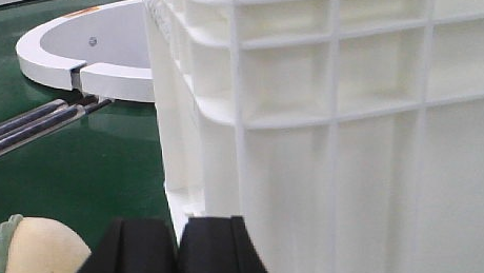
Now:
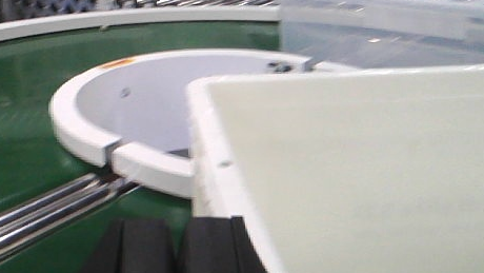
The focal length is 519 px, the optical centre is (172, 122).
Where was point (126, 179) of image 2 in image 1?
[96, 100]
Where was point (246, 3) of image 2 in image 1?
out of view
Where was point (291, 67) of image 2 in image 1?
hidden
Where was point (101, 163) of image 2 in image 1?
[69, 87]
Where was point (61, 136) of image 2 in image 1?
[27, 69]
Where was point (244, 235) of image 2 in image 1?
on the gripper
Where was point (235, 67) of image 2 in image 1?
hidden
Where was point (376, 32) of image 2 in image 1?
out of view
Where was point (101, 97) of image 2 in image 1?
[68, 45]
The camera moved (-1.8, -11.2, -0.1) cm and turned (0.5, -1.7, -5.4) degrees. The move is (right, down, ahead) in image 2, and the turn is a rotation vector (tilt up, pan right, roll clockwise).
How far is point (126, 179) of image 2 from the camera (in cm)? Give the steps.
Same point in image 1: (96, 100)
Lens distortion: small
Corrected for the turn = (96, 100) rotated by (-0.5, 1.7, 5.4) degrees = (114, 98)
Shift in y = 98 - 179 = -81 px
Pixels from centre = 98 - 122 = -24 px
Depth = (focal length * move down - pixels from centre * move ahead) / shift = (519 * (-11.2) - (-24) * (-0.1)) / (-81) = (-5812.8 - 2.4) / (-81) = -5815.2 / (-81) = 71.8 cm
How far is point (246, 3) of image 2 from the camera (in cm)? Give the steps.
Same point in image 1: out of view, so can't triangulate
Depth by eye: about 219.2 cm
